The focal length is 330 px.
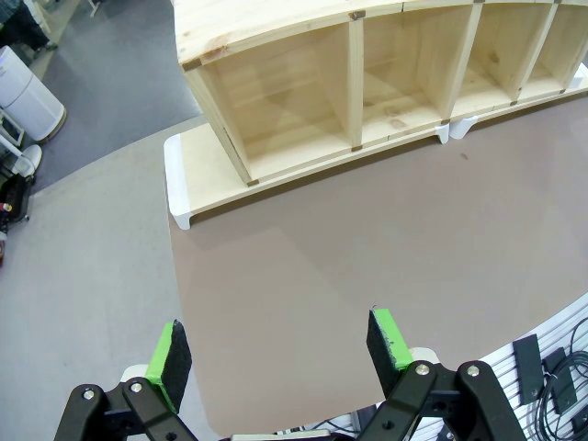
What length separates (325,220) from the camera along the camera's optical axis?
59.0 centimetres

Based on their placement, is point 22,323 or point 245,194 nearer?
point 245,194

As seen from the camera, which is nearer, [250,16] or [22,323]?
[250,16]

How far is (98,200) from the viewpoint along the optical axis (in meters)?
1.77

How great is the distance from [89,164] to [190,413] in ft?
5.44

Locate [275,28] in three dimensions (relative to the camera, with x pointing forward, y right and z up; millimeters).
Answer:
(314, -20, 210)

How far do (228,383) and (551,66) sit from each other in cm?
97.6

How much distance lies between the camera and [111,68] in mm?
2285

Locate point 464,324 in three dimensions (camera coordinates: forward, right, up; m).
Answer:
(0.484, 0.282, -0.164)

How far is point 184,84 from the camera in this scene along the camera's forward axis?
2.01m

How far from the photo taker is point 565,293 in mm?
463

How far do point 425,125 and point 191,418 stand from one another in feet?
4.47

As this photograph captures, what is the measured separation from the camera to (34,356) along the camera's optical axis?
4.755ft

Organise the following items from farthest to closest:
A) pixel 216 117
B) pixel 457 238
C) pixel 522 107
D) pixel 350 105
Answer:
pixel 522 107
pixel 457 238
pixel 350 105
pixel 216 117

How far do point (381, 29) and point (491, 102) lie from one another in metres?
0.26

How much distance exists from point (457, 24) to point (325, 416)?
628mm

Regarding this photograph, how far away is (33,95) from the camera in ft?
5.72

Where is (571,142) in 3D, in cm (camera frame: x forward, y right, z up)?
(57.1, 65.4, 19.5)

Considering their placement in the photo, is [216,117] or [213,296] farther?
[213,296]

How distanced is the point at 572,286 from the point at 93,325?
1.93 m

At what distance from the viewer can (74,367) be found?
140.6cm

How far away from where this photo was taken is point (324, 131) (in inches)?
22.82

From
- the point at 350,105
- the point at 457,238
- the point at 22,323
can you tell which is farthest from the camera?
the point at 22,323
